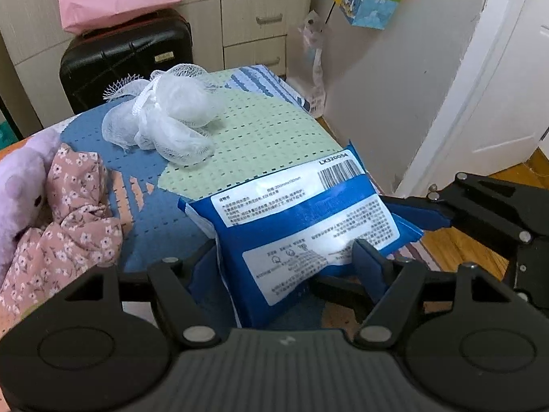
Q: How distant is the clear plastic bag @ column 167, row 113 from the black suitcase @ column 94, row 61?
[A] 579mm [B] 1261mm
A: A
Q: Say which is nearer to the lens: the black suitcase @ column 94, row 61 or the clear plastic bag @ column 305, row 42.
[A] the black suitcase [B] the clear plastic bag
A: A
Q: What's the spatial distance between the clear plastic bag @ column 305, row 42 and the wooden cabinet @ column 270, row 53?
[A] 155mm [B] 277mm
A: A
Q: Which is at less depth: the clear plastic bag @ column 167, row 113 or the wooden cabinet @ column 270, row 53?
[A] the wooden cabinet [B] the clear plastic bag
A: B
